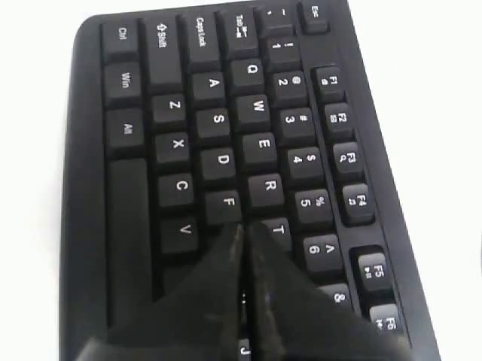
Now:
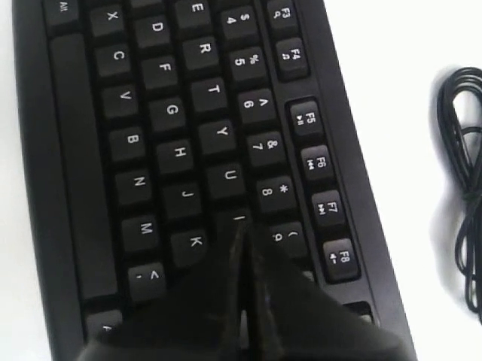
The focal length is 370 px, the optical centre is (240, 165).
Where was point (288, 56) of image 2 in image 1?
[353, 202]
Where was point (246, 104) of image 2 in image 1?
[311, 249]
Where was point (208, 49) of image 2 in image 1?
[272, 187]
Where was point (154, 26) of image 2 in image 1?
[219, 159]
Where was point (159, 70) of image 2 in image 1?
[222, 204]
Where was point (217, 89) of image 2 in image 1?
[281, 229]
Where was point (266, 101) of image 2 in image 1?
[331, 247]
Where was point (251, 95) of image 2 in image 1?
[316, 239]
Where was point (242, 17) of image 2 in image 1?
[308, 158]
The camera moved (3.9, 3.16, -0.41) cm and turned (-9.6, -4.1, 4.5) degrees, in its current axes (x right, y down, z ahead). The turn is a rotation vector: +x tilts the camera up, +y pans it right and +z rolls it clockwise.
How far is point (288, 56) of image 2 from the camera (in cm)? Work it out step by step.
Match in image 1: (353, 202)
Lens distortion: small
With the camera's turn undone = (353, 202) rotated by (9.6, 4.1, -4.5) degrees = (383, 130)
Parallax in x = 383 - 288 = 95 px
Pixels from centre = 383 - 240 = 143 px
Depth = (focal length * move right - pixels from centre * move ahead) / parallax = (370 * 3.9 - 143 * (-0.41)) / 95 = (1443 - (-58.63)) / 95 = 1501.63 / 95 = 15.8 cm
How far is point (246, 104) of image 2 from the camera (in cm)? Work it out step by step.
Match in image 1: (311, 249)
Lens distortion: small
With the camera's turn undone = (311, 249) rotated by (9.6, 4.1, -4.5) degrees = (341, 180)
Parallax in x = 341 - 246 = 95 px
Pixels from centre = 341 - 240 = 101 px
Depth = (focal length * move right - pixels from centre * move ahead) / parallax = (370 * 3.9 - 101 * (-0.41)) / 95 = (1443 - (-41.41)) / 95 = 1484.41 / 95 = 15.6 cm
